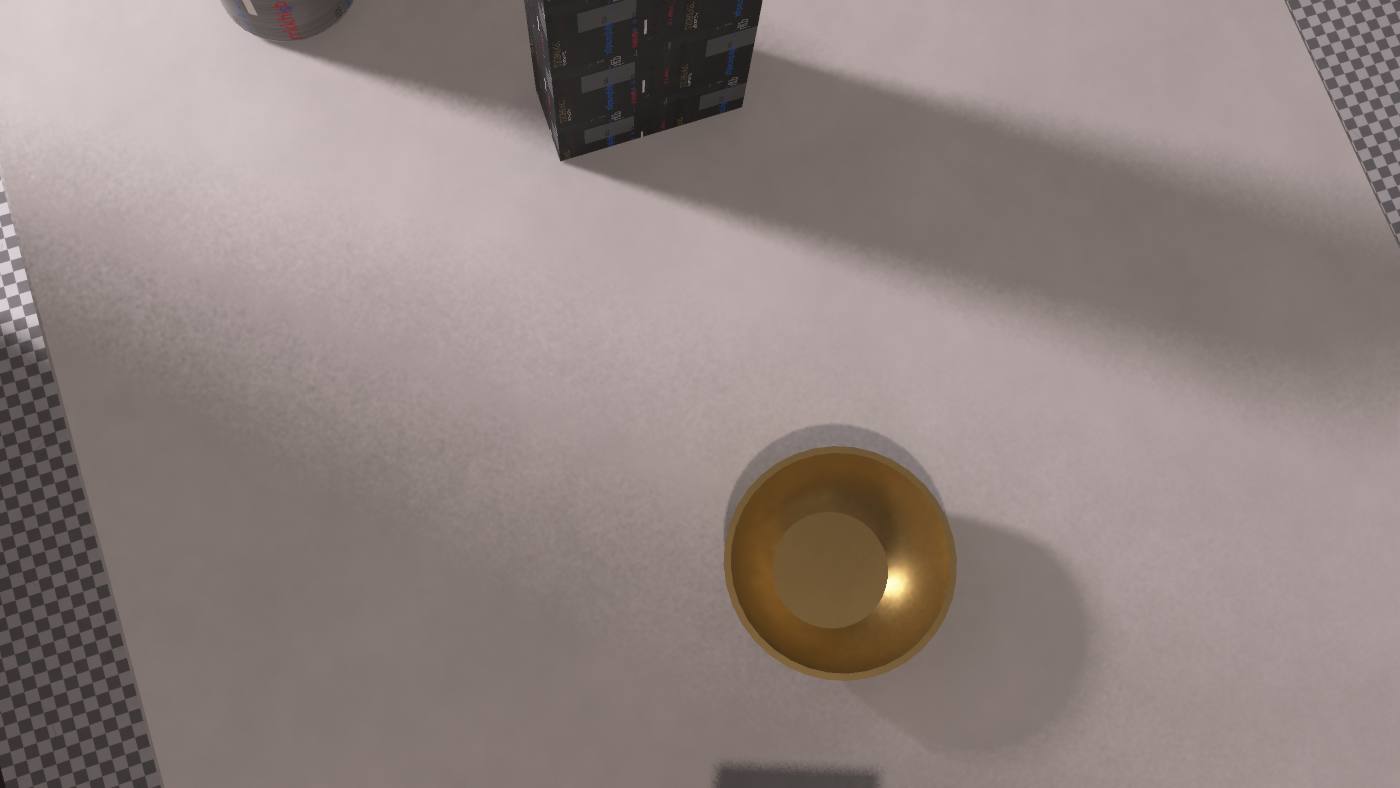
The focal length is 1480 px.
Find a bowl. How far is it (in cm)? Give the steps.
Location: (840, 563)
Opposite edges: (840, 446), (840, 680)
Span in the image = 680 − 446 = 234 px
Physical span ≈ 9.9 cm
Distance from the camera = focal length × physical span / span in the image = 1480 × 9.9 / 234 = 62.6 cm
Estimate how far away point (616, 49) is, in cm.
60.2
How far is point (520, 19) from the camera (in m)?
0.71
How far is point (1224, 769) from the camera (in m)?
0.65
